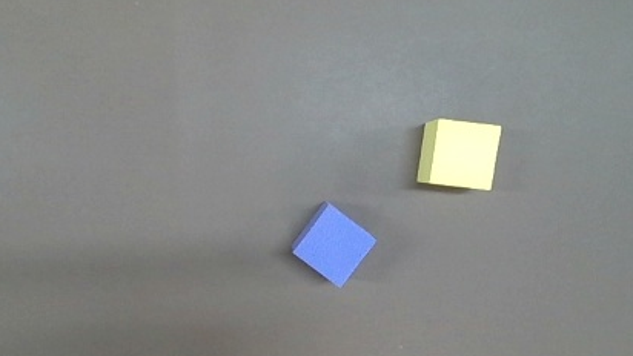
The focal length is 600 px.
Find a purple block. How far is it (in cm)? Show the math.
Position in the image: (334, 244)
Edges: (307, 225), (358, 263)
Size in the image = sqrt((358 - 307)^2 + (263 - 225)^2) = 64 px
True size ≈ 6.2 cm
Distance = focal length * true size / size in the image = 600 * 6.2 / 64 = 58.1 cm
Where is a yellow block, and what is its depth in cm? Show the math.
Position in the image: (460, 149)
Edges: (455, 187), (463, 121)
Size in the image = sqrt((463 - 455)^2 + (187 - 121)^2) = 66 px
True size ≈ 6.2 cm
Distance = focal length * true size / size in the image = 600 * 6.2 / 66 = 56.4 cm
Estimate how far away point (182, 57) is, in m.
0.618
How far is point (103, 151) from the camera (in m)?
0.638
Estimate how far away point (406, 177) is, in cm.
63.1
